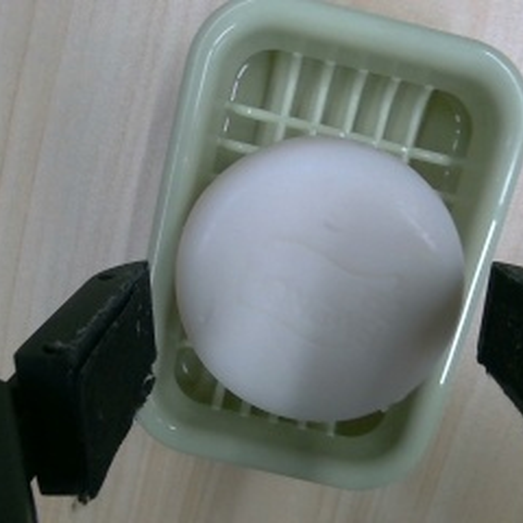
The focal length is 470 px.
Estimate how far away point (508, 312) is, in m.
0.09
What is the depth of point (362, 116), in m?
0.13
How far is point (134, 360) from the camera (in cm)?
8.4
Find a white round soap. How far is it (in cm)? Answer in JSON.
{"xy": [317, 275], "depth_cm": 10.0}
